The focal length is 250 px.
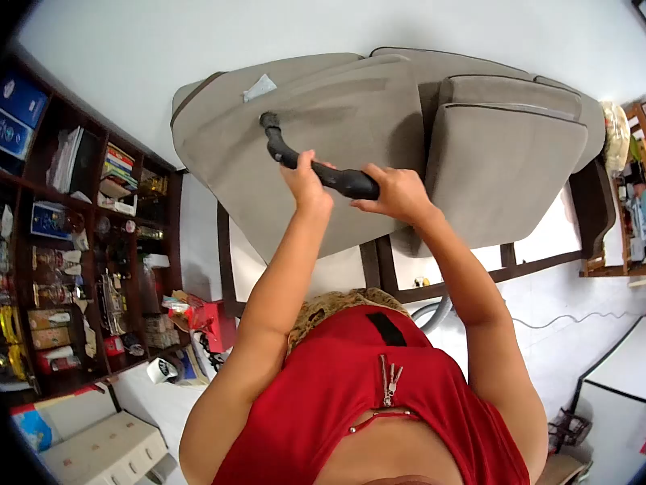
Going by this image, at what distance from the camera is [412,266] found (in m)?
1.17

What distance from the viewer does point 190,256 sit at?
1591 mm

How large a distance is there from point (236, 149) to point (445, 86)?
0.70m

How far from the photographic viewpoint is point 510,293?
1312 mm

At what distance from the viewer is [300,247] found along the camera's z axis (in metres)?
0.39

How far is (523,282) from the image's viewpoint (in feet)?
4.17

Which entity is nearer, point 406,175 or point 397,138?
point 406,175

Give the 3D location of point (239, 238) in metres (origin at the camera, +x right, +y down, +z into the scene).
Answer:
(-0.435, -0.018, 1.249)

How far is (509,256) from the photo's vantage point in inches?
44.52

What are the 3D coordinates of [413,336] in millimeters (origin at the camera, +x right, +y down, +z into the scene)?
(156, 169, 395)

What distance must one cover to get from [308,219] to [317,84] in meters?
0.43

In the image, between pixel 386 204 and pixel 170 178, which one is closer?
pixel 386 204

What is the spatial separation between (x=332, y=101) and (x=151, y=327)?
144.4 cm

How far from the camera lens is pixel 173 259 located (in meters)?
1.47

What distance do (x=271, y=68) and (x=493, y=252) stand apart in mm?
1393

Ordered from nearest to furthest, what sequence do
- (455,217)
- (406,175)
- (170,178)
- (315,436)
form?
1. (315,436)
2. (406,175)
3. (455,217)
4. (170,178)

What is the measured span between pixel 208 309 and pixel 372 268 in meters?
0.91

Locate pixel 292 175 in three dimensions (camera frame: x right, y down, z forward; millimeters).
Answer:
(-52, -114, 410)

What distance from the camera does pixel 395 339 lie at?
38.1 cm

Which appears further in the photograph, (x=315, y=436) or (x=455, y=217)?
(x=455, y=217)

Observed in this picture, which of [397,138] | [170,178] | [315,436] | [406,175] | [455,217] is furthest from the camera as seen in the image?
[170,178]

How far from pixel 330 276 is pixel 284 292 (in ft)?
2.44

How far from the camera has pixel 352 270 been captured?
114.9 centimetres
